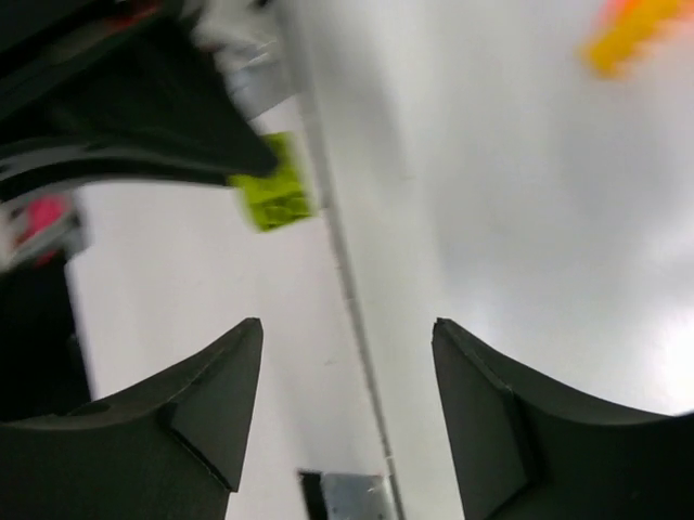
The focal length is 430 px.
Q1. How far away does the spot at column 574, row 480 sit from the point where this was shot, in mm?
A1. approximately 58 millimeters

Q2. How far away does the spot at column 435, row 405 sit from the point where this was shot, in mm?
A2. approximately 395 millimeters

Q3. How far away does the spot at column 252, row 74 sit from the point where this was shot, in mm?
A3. approximately 467 millimeters

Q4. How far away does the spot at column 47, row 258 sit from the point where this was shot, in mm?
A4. approximately 854 millimeters

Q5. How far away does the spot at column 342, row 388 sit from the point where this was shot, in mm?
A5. approximately 451 millimeters

